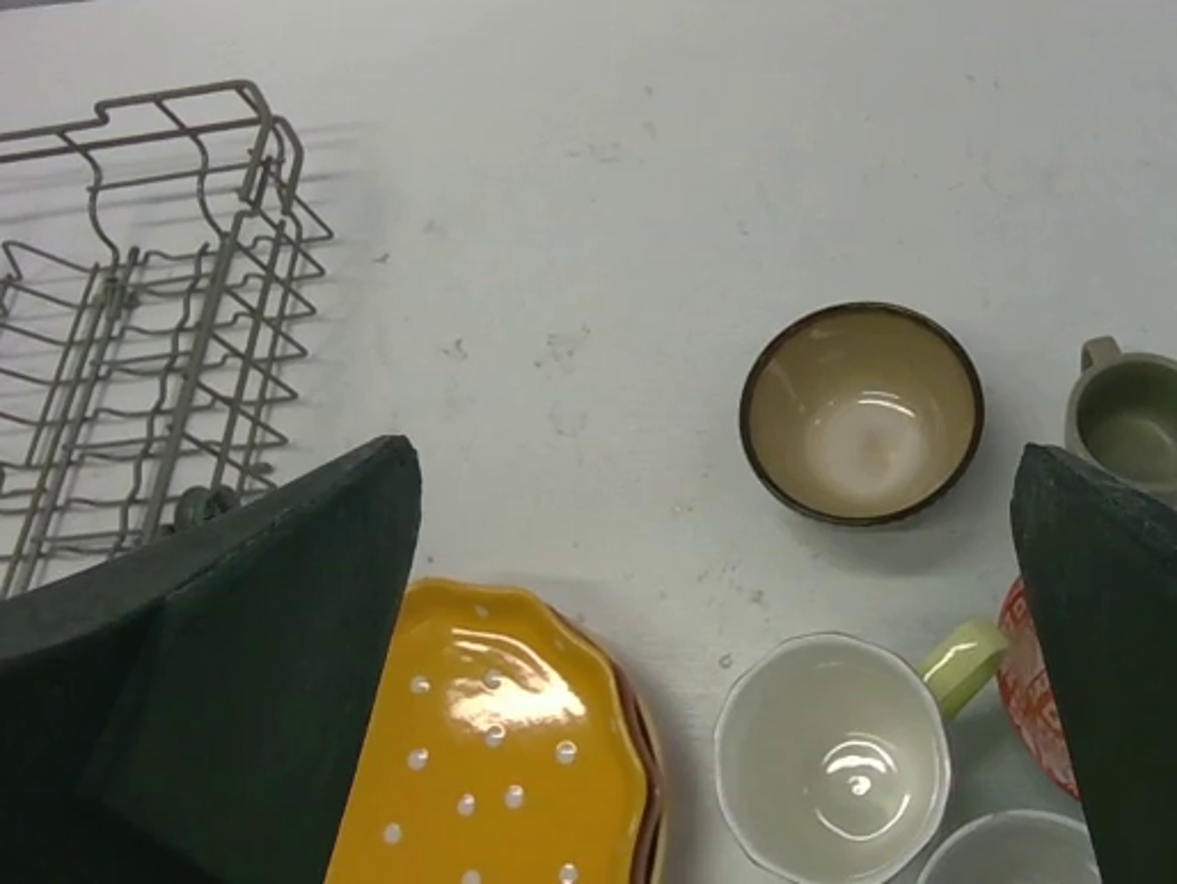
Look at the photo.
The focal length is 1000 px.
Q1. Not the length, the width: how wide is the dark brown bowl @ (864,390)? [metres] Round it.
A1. Around 0.11 m, I'd say.

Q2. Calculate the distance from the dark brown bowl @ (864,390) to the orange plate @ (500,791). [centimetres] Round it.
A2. It comes to 25 cm.

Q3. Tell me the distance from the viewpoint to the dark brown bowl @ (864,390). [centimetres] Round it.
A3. I'd estimate 51 cm.

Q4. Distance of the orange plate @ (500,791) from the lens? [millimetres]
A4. 418 mm or so.

